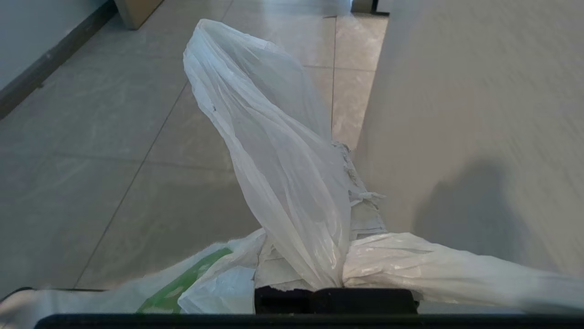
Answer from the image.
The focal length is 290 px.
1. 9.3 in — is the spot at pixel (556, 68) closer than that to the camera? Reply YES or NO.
YES
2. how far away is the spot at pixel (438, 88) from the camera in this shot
11.1 in from the camera.
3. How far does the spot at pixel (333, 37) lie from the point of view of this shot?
I'd say 58.3 in.
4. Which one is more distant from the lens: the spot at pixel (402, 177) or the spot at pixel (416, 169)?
The spot at pixel (402, 177) is farther.
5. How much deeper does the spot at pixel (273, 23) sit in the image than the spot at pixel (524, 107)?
It's 55.4 in farther away.
